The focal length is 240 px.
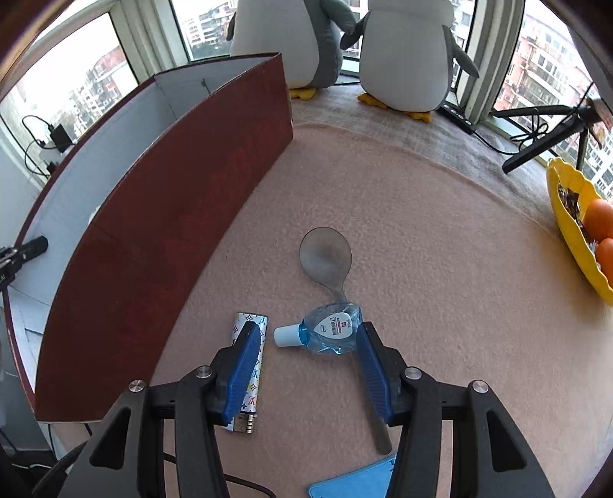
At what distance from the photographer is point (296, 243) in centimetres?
17.9

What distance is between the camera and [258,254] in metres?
0.177

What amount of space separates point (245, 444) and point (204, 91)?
0.336m

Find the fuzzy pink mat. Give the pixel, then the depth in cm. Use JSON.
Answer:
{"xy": [440, 287], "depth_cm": 15.8}

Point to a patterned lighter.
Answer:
[256, 373]

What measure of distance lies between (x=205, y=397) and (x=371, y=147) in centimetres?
24.9

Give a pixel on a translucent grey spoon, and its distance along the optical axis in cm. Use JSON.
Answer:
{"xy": [326, 256], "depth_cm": 17.0}

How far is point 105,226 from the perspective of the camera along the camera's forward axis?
0.083 meters

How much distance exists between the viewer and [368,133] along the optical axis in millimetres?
234

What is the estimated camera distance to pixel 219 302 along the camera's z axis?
0.164 m

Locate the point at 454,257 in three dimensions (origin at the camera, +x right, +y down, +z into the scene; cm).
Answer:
(12.1, -0.7, 16.7)

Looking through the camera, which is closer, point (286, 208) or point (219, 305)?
point (219, 305)

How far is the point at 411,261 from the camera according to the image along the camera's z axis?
0.168 meters

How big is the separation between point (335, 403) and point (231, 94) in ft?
0.692

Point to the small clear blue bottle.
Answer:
(329,331)

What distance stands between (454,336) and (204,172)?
207mm

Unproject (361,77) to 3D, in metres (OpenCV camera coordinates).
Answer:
(0.072, -0.252, 0.235)

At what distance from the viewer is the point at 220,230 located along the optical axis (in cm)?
17.9

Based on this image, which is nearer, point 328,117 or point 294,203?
point 294,203

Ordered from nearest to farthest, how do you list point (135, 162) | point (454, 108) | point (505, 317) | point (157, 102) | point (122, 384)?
point (135, 162), point (122, 384), point (505, 317), point (157, 102), point (454, 108)

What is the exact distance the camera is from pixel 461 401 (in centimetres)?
6.2
